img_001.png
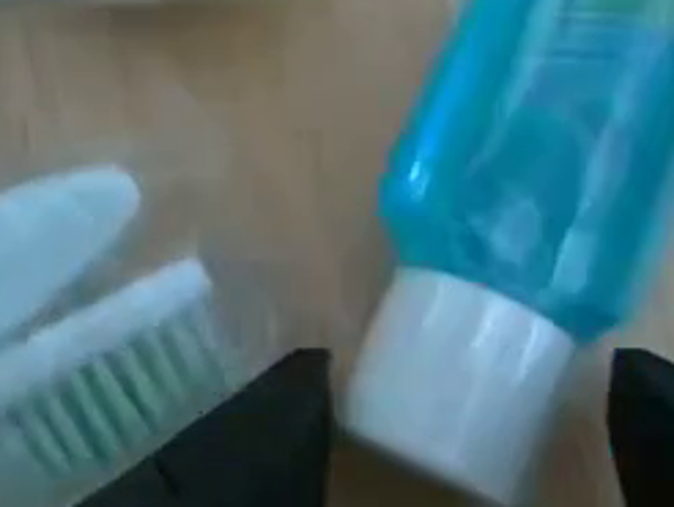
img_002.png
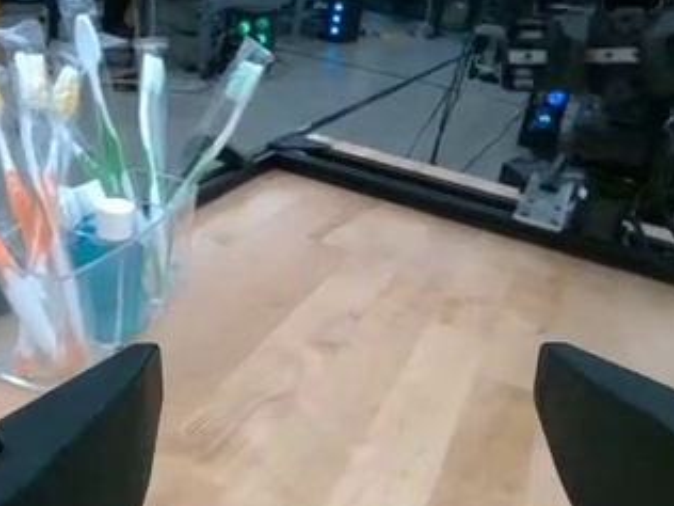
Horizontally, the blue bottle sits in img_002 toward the left.
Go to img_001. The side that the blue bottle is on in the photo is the right.
